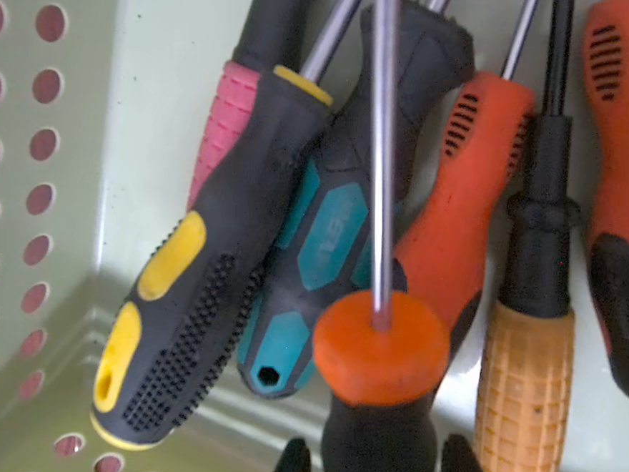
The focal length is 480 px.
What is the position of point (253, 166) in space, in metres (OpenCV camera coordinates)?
(-0.013, -0.015, 0.111)

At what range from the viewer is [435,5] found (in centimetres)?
10.5

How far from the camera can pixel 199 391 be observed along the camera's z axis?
0.394ft

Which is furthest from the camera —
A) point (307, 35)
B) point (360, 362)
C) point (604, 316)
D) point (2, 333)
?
point (2, 333)

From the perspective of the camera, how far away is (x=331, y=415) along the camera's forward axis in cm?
8.2

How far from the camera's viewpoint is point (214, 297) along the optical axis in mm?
112

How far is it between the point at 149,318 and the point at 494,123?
0.277 ft

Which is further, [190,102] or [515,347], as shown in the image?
[190,102]

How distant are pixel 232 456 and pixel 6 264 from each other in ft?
0.290

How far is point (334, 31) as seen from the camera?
0.113 metres

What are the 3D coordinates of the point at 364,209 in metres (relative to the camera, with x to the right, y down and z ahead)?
(0.012, -0.006, 0.110)

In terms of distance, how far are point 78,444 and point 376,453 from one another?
0.425ft

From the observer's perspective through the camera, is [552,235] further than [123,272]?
No

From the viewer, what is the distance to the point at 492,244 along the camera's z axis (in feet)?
0.401

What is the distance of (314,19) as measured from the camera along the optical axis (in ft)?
0.397

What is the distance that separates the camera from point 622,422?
0.124 m

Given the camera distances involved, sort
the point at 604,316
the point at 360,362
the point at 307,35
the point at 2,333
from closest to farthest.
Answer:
1. the point at 360,362
2. the point at 604,316
3. the point at 307,35
4. the point at 2,333

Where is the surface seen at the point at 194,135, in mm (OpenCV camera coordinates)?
(-34, -28, 144)

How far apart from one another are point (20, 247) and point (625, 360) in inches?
6.14

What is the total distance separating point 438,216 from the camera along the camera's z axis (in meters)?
0.110

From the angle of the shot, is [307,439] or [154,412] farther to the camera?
[307,439]

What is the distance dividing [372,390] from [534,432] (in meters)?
0.060

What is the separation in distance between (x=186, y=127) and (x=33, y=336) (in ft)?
0.249
